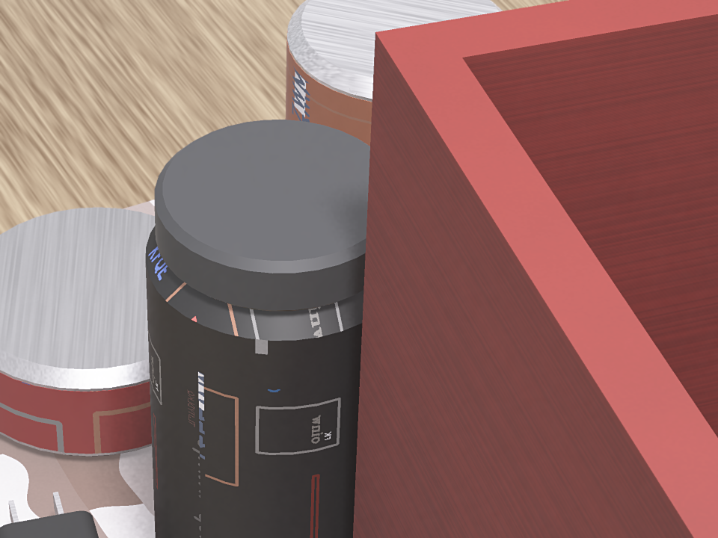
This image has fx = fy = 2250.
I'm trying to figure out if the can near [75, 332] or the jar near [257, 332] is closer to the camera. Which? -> The jar
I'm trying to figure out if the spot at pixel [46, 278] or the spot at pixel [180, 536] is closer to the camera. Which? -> The spot at pixel [180, 536]
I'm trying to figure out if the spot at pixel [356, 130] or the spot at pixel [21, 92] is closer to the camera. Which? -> The spot at pixel [356, 130]
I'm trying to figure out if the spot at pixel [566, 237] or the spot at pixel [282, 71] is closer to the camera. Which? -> The spot at pixel [566, 237]
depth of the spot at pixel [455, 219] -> ~43.4 centimetres
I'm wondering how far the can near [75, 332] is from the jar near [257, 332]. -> ~15.9 centimetres
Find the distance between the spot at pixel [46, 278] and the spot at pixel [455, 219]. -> ~27.6 centimetres
